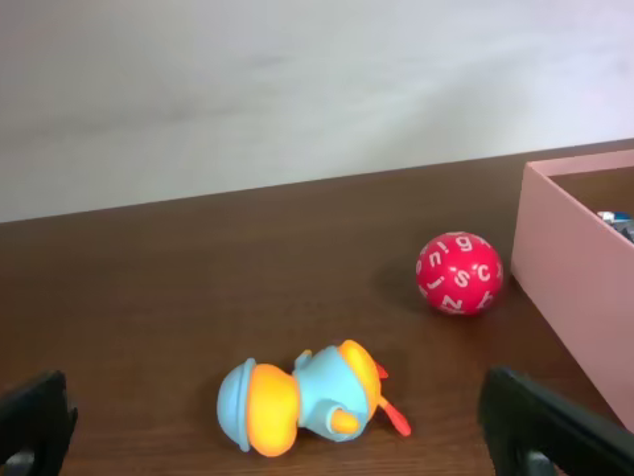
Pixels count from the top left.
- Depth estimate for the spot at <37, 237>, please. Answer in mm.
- 572 mm
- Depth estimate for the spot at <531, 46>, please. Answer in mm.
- 557 mm
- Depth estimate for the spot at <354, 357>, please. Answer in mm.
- 266 mm
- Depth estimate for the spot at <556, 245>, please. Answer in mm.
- 307 mm
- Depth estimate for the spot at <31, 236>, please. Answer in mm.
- 578 mm
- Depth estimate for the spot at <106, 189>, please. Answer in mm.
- 619 mm
